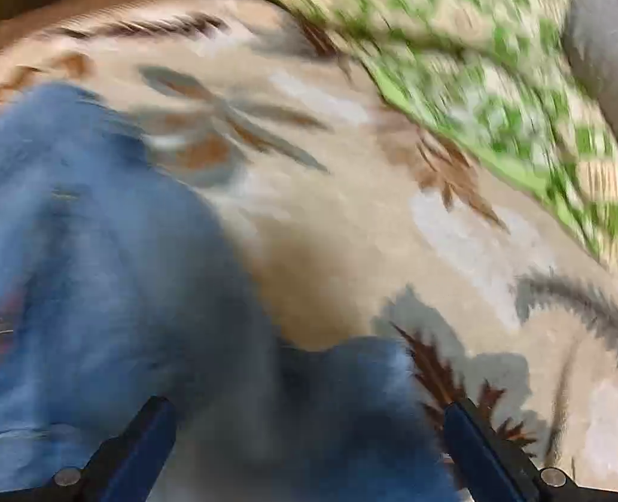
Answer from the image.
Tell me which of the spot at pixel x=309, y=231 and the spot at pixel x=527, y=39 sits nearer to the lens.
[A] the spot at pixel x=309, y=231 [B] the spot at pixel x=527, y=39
A
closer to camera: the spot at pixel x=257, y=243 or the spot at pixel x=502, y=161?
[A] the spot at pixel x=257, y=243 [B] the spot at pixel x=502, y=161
A
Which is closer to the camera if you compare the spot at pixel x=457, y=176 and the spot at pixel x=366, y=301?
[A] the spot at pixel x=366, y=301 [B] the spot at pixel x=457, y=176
A
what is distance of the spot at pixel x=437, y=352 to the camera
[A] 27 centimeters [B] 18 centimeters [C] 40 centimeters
B
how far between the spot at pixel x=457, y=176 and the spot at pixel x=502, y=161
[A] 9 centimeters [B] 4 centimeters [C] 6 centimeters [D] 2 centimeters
C
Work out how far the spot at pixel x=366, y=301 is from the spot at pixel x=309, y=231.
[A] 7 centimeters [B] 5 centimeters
B
